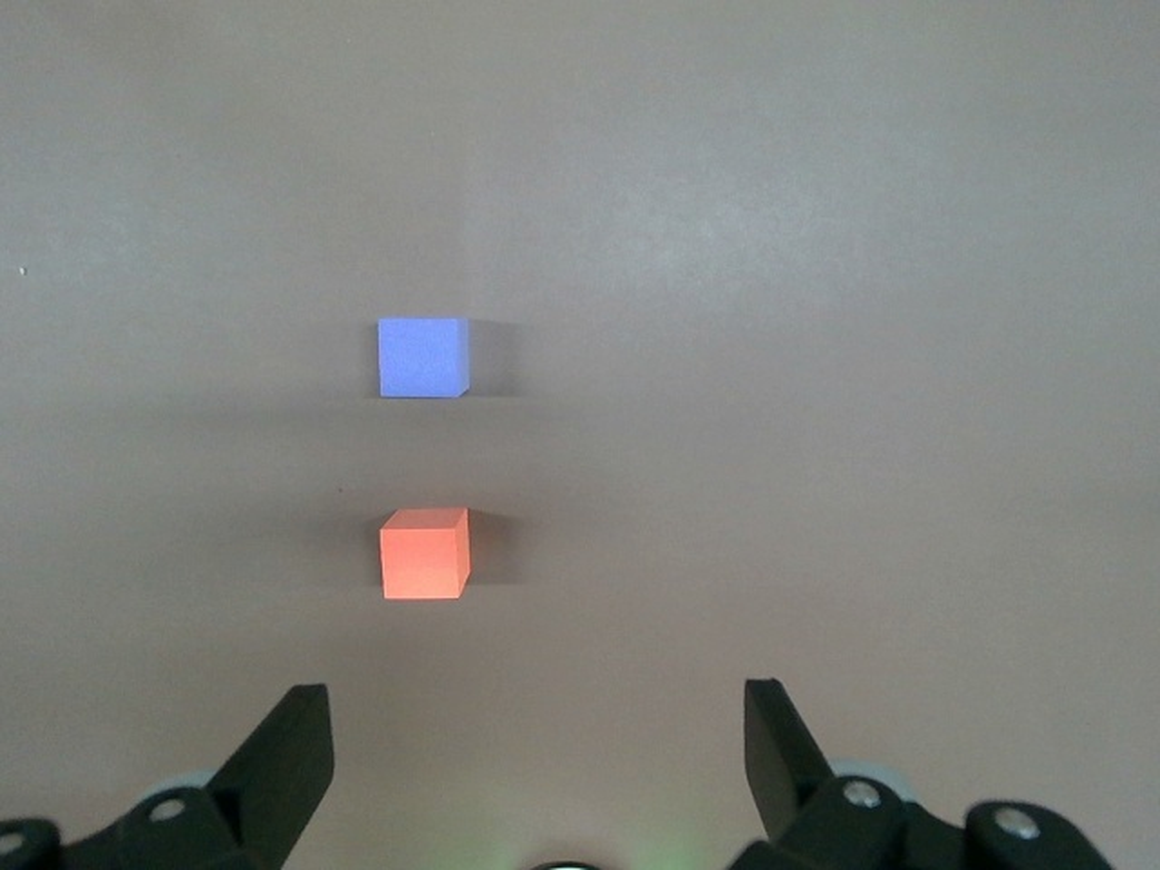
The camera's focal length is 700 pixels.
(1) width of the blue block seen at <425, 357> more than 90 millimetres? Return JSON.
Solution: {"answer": false}
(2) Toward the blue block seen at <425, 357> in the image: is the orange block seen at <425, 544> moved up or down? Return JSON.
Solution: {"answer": "up"}
